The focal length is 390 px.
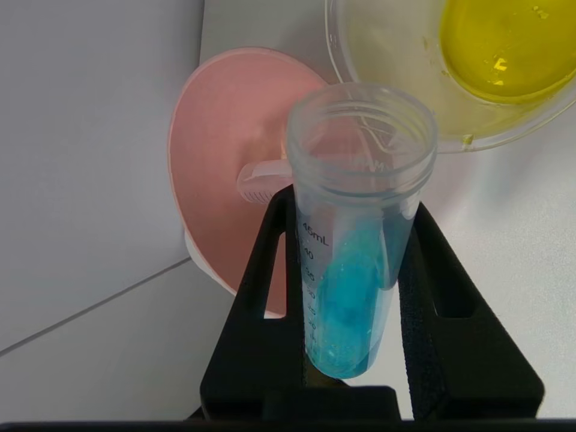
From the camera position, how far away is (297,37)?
0.25 meters

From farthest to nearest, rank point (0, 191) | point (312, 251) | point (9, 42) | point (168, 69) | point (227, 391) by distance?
point (168, 69)
point (0, 191)
point (9, 42)
point (312, 251)
point (227, 391)

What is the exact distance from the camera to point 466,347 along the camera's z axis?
69 mm

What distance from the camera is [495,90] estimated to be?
0.613ft

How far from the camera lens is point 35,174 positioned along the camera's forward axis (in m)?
0.26

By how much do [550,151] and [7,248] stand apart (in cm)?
33.0

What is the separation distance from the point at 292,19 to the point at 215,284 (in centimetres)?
34.6

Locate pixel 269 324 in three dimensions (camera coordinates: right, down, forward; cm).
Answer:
(-0.4, 2.2, 7.8)

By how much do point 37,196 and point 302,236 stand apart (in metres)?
0.23

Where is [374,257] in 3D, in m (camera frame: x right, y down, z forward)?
(0.022, 0.011, 0.098)

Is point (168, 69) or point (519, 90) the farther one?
point (168, 69)

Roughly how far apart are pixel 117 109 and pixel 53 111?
0.04 metres

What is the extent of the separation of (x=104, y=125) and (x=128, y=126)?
1.8 centimetres

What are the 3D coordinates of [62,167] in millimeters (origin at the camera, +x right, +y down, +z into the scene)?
(-150, -32, 267)

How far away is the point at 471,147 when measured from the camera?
107 millimetres

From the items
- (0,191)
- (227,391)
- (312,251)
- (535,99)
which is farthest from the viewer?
(0,191)

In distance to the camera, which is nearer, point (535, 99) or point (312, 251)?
point (312, 251)

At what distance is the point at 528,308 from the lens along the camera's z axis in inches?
8.56

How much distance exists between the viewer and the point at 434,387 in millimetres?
69

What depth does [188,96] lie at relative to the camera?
0.22 metres

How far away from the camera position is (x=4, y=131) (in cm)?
22.9

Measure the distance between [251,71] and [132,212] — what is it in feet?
0.60

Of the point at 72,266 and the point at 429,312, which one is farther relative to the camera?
the point at 72,266
